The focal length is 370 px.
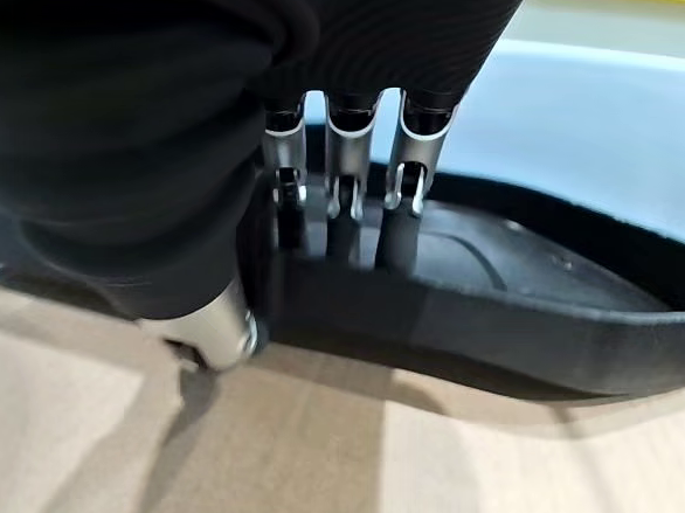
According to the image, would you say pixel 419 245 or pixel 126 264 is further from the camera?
pixel 419 245

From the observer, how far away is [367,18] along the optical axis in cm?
7.1

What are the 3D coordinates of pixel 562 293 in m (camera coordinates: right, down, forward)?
(0.098, 0.017, 0.167)

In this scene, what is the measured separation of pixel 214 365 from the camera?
0.360 ft

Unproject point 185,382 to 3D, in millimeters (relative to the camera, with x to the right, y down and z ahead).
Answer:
(-69, 55, 158)

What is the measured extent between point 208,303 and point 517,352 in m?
0.094

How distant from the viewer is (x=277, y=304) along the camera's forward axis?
0.388ft

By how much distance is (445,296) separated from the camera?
114mm

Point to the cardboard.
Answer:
(324, 453)

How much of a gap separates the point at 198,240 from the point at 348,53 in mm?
49

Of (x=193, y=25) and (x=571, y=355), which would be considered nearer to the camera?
(x=193, y=25)

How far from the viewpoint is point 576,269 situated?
19.7cm

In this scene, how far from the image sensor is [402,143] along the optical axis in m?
0.135

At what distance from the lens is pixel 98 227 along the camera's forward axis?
0.056m

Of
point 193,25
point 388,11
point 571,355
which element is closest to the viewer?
point 193,25

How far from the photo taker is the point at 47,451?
136 mm

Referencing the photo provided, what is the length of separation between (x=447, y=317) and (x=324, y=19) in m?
0.086

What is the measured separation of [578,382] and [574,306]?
0.028 meters
